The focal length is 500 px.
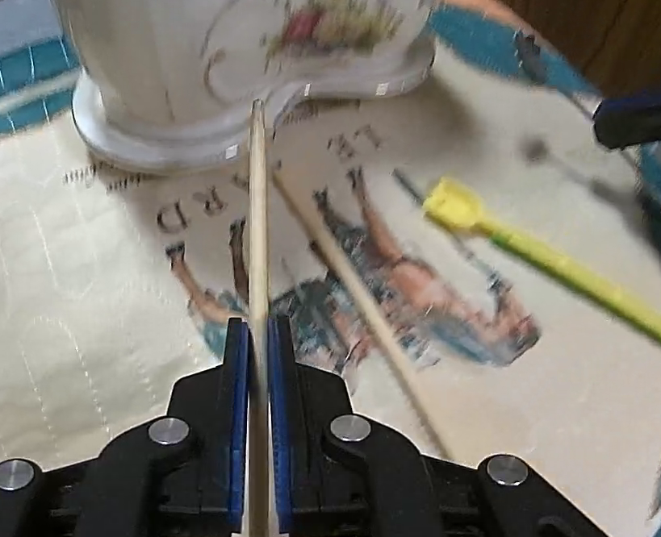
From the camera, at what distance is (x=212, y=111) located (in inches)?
7.09

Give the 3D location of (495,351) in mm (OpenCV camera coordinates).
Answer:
(64, 32, 183)

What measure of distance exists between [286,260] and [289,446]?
0.115m

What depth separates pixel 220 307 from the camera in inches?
7.04

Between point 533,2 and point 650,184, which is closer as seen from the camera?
point 650,184

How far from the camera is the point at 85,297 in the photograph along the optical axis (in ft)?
0.562

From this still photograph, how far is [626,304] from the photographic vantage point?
0.633 ft

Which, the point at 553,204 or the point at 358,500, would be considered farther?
the point at 553,204

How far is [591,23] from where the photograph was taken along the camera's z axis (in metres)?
0.474

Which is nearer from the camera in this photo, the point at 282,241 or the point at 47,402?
the point at 47,402

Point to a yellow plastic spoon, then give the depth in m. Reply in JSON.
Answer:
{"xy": [550, 258], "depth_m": 0.201}

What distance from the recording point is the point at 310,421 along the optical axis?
8.9 cm

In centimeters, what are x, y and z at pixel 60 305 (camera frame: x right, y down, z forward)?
(-10.1, 1.6, 16.8)

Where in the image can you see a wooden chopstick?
[257, 210]

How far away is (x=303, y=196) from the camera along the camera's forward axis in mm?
209

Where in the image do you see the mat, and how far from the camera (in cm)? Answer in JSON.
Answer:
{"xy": [2, 297], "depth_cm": 16.4}

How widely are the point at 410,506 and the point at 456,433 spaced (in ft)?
0.345

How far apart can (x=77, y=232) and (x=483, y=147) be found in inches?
7.69

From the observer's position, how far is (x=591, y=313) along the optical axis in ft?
0.644

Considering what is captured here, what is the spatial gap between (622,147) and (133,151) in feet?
0.732
